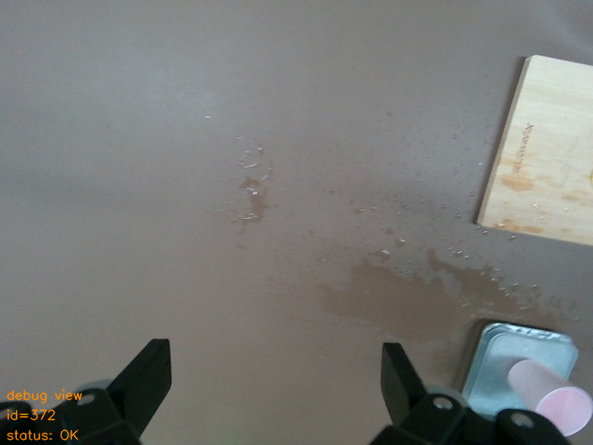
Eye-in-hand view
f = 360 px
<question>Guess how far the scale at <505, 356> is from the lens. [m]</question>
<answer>0.552 metres.</answer>
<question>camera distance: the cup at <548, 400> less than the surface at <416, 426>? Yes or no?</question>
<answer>No.</answer>
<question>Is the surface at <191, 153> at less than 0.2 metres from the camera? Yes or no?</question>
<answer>No.</answer>
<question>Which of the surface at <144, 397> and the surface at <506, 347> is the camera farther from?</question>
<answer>The surface at <506, 347>.</answer>
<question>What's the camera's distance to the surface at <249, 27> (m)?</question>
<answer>0.482 metres.</answer>
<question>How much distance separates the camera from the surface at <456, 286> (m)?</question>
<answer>0.567 metres.</answer>
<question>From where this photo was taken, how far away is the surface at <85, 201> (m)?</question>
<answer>0.535 metres.</answer>
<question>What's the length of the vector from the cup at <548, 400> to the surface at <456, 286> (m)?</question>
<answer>0.184 metres.</answer>
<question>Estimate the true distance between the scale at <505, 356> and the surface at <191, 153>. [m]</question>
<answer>0.567 metres.</answer>
